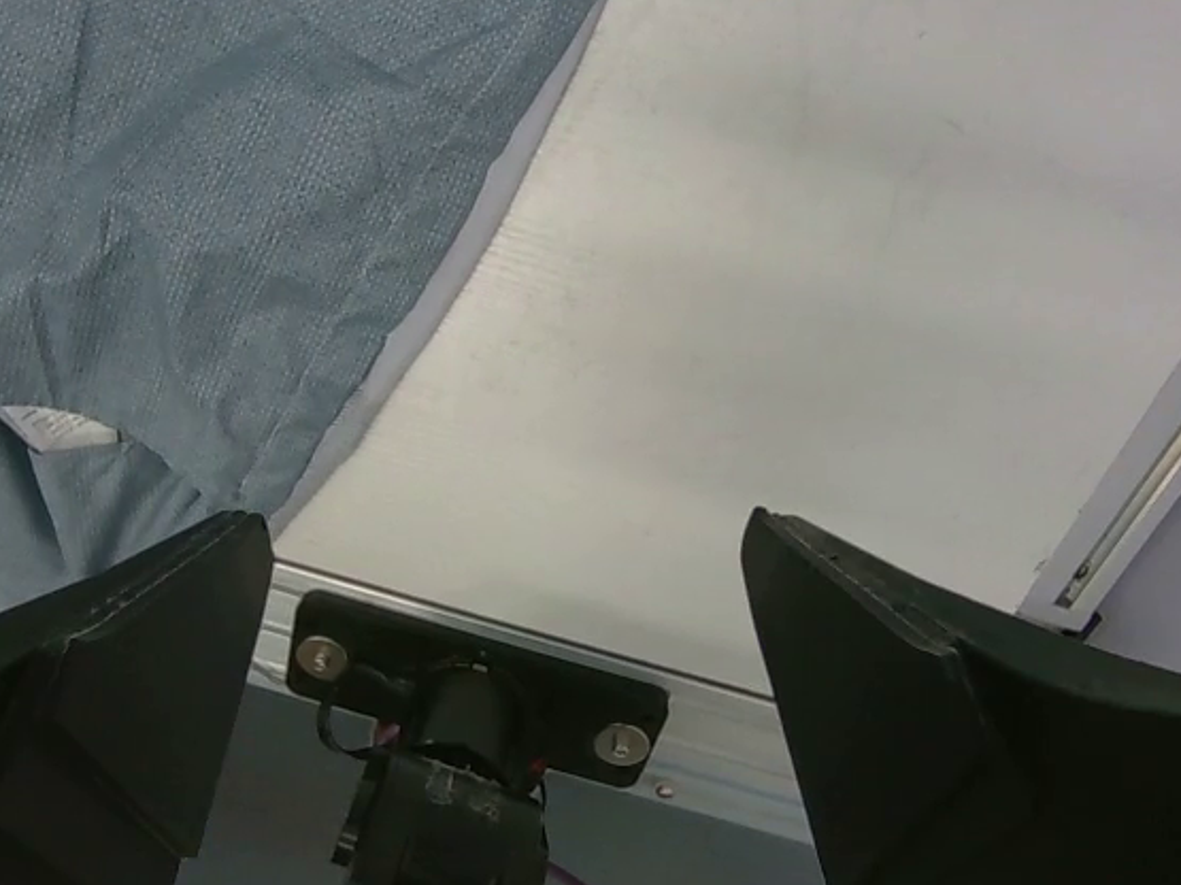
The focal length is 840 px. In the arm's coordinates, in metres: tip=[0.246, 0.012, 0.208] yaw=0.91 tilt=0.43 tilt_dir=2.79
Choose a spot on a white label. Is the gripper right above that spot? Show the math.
White label: at (45, 426)
Going straight down, the gripper lands at: (569, 230)
Error right in the picture ≈ -0.224 m
Error up in the picture ≈ -0.087 m
Picture right, in the arm's axes = (cos(yaw), sin(yaw)) = (cos(0.91), sin(0.91)) = (0.614, 0.790)
Picture up, in the arm's axes = (-sin(yaw), cos(yaw)) = (-0.790, 0.614)
Move = error right × picture right + error up × picture up = -0.224 × (0.614, 0.790) + (-0.087) × (-0.790, 0.614) = (-0.069, -0.230) m
New position = tip + move = (0.246, 0.012) + (-0.069, -0.230) = (0.177, -0.218) m
Length of the move = √((-0.069)² + (-0.230)²) = 0.240 m
Lined up (within 0.02 m)? 0.240 ≥ 0.02, so no
